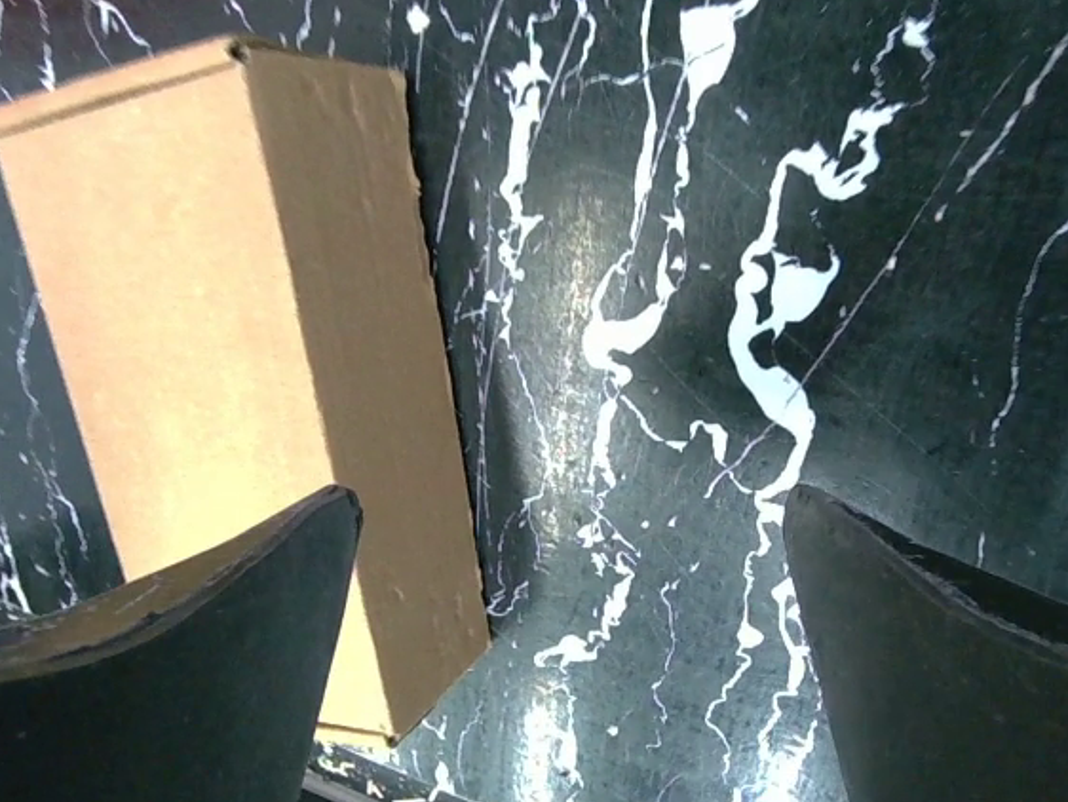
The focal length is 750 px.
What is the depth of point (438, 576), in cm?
21.9
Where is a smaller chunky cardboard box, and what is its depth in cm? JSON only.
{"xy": [213, 194], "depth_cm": 17.4}
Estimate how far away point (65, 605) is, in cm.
33.2
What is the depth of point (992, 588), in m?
0.092
